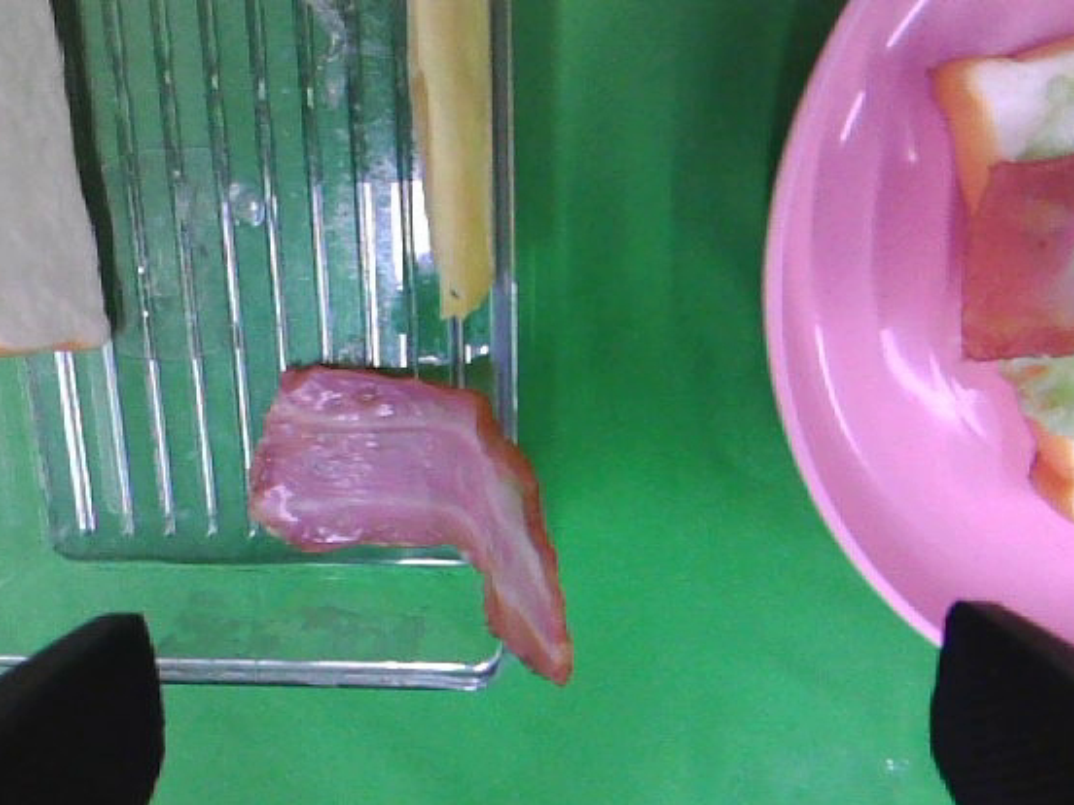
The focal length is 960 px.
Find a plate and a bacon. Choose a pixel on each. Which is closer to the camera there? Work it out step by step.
Plate: at (911, 446), depth: about 23.6 cm
Bacon: at (1071, 232), depth: about 19.7 cm
Comparison: 19.7 < 23.6
Answer: bacon
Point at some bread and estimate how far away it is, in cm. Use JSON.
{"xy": [12, 242], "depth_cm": 20.3}
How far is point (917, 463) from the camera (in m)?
0.236
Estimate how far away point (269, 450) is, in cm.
24.2
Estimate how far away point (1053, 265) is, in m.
0.199
